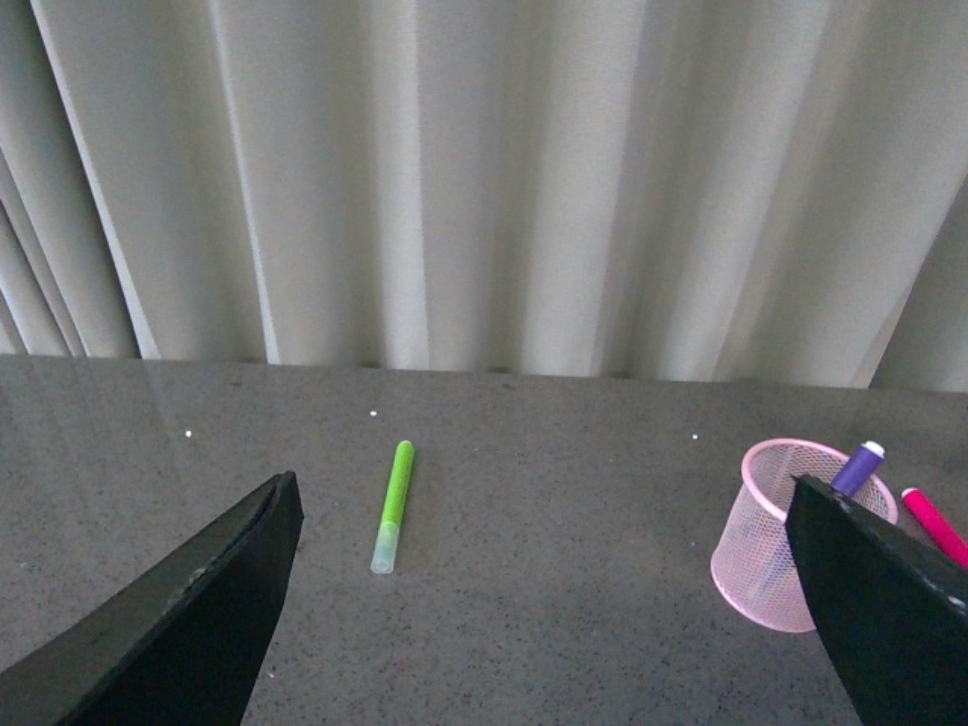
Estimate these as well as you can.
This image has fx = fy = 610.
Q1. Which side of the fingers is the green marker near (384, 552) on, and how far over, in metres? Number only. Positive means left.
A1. 0.079

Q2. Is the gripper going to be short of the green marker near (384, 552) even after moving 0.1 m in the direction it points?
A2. yes

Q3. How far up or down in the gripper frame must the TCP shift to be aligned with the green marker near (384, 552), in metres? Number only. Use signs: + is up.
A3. -0.257

